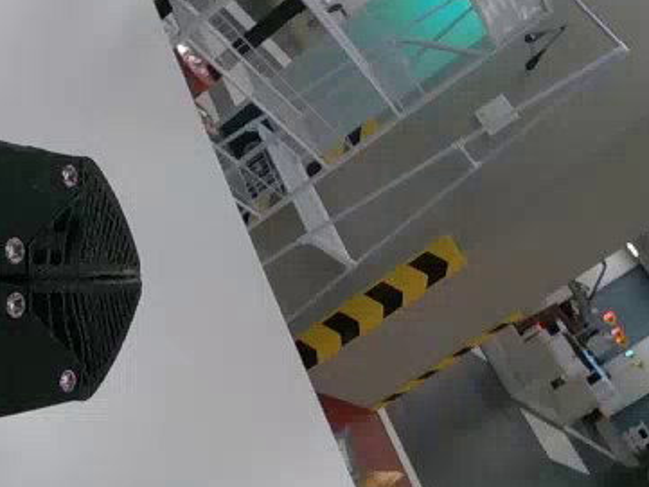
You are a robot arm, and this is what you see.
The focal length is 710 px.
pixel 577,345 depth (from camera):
777.1 cm
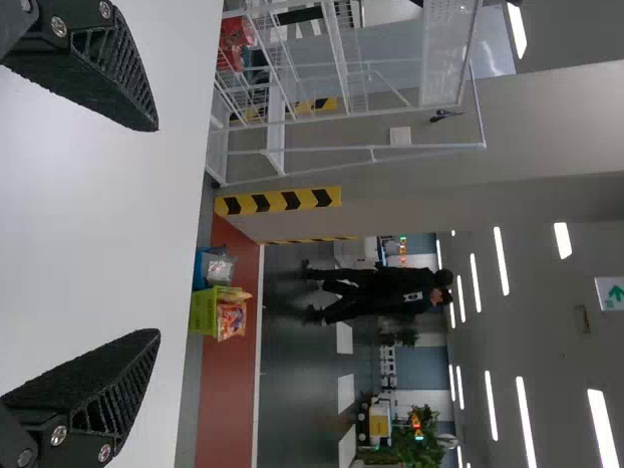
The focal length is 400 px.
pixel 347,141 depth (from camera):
239.5 cm
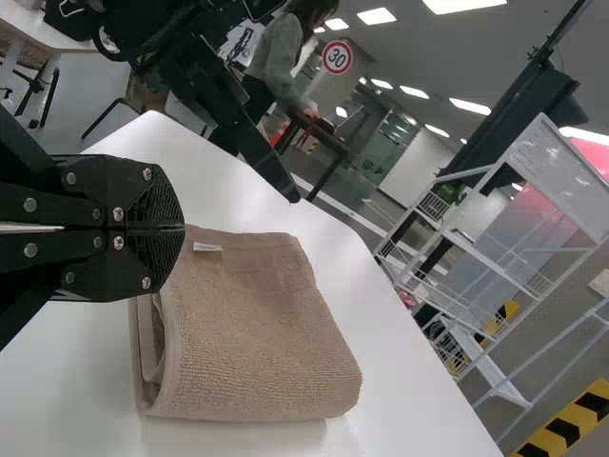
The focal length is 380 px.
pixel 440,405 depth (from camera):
47.0 cm
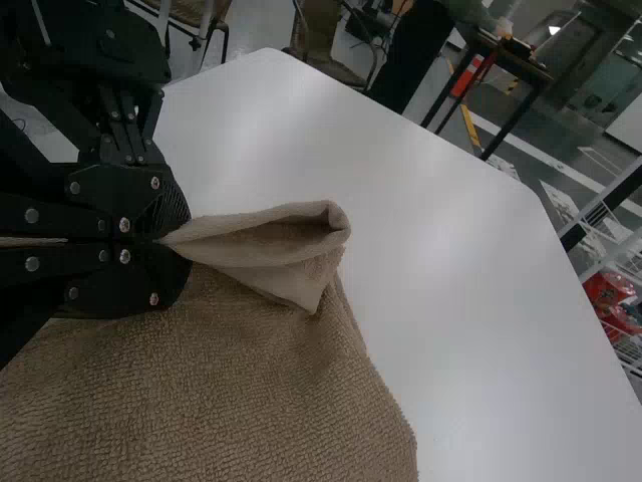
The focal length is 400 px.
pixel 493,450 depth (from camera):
27.3 cm
